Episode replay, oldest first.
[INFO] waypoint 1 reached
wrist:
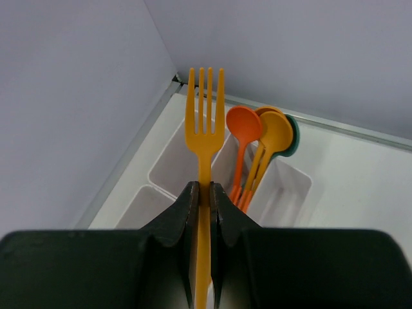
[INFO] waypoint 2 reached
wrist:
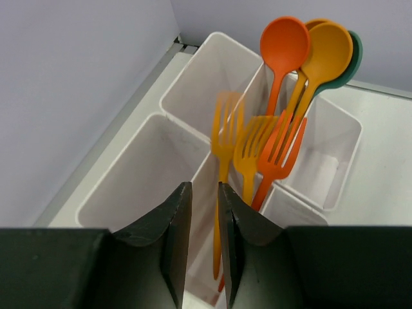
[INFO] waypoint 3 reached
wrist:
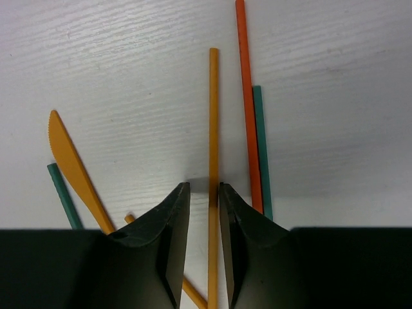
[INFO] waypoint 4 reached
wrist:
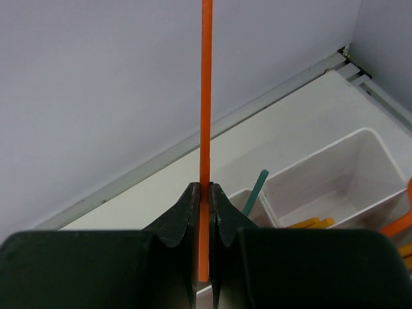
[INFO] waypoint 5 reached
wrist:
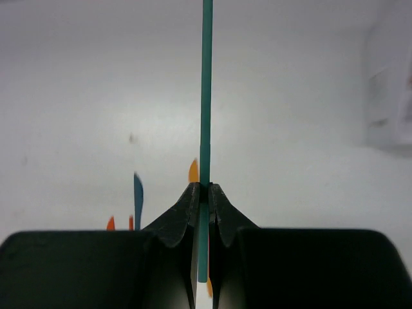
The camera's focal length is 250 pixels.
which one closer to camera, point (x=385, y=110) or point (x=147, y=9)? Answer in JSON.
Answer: {"result": "point (x=385, y=110)"}
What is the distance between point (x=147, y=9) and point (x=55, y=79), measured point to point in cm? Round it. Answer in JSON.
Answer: {"result_cm": 19}
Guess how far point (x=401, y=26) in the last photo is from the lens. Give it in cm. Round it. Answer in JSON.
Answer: {"result_cm": 32}
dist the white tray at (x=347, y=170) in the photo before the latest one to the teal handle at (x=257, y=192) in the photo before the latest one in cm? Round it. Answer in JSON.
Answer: {"result_cm": 11}
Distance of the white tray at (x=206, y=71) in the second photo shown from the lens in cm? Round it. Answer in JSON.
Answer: {"result_cm": 23}
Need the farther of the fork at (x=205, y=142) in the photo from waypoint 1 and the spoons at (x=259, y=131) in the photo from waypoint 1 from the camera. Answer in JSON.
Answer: {"result": "spoons"}
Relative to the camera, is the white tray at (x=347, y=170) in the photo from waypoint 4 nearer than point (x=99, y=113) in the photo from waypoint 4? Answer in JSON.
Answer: {"result": true}
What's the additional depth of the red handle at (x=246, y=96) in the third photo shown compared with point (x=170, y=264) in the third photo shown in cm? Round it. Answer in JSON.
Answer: {"result_cm": 7}
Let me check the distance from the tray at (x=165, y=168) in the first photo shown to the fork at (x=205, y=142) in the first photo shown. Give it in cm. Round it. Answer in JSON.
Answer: {"result_cm": 14}
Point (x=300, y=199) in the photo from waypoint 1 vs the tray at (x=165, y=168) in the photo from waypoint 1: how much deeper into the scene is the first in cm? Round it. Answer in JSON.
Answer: {"result_cm": 6}
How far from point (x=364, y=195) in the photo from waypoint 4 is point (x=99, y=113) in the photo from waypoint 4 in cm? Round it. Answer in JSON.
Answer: {"result_cm": 30}
